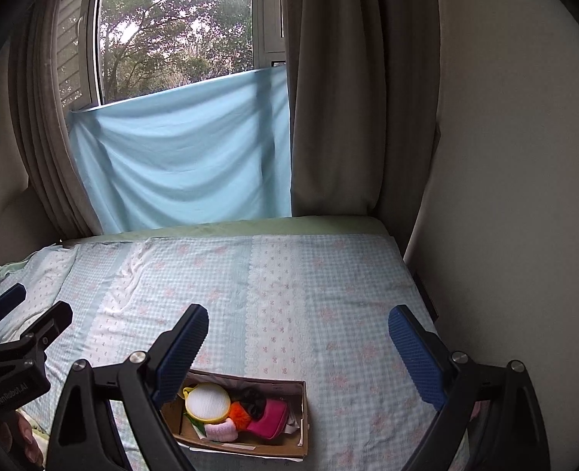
How much more remote from the camera is point [225, 116] than the pale blue checked bedspread at [334, 287]?
(1) 46.1 cm
(2) 21.1 cm
(2)
Which one is more distant from the lens: point [222, 281] or point [340, 370]?
(1) point [222, 281]
(2) point [340, 370]
(1)
does point [187, 244] exceed 40 cm in distance from the camera
(1) Yes
(2) No
(1)
Can you tell how far point [256, 272] is from the camera?
(1) 7.7 cm
(2) 16.5 cm
(3) 35.3 cm
(4) 75.4 cm
(4)
